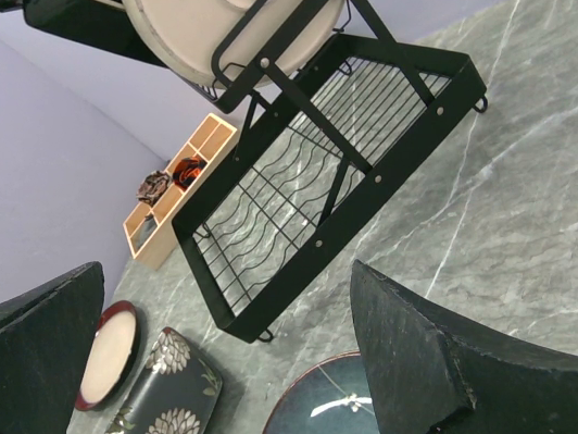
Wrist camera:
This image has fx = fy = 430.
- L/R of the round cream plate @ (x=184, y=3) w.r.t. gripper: left
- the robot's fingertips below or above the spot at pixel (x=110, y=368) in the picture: above
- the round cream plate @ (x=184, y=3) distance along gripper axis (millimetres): 260
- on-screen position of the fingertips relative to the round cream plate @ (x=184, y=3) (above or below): below
